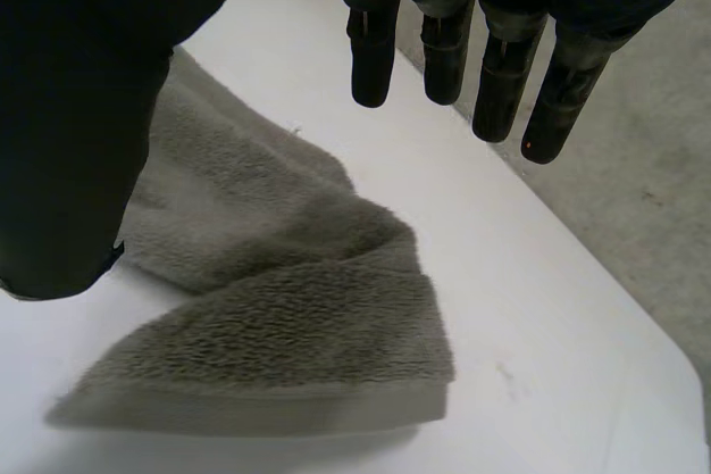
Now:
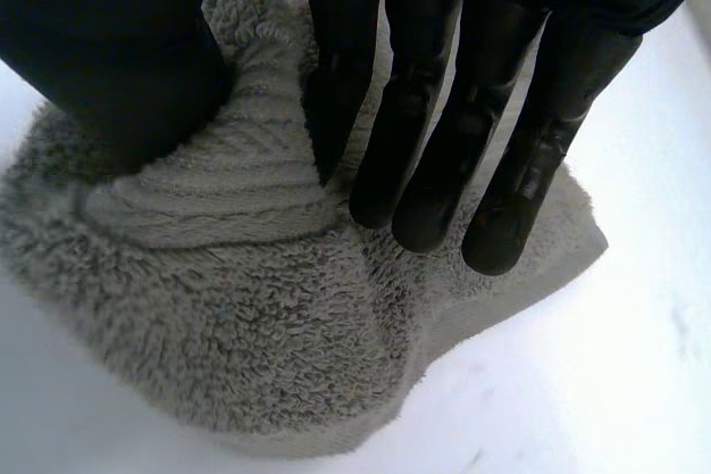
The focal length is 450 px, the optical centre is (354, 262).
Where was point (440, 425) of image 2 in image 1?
out of view
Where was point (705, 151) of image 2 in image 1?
[502, 219]
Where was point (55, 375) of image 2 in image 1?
out of view
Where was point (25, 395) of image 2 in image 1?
out of view
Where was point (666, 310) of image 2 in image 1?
[491, 364]
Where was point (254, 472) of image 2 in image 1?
out of view
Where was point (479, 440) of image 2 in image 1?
out of view
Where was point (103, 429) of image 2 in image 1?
out of view
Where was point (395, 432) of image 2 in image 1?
out of view
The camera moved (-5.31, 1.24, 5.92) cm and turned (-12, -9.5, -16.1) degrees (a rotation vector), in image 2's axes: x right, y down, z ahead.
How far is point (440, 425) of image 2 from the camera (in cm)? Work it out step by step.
Match in image 1: out of view, so can't triangulate
Estimated depth ≈ 16.9 cm
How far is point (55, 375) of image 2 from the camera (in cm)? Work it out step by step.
Match in image 1: out of view, so can't triangulate
Estimated depth ≈ 11.6 cm
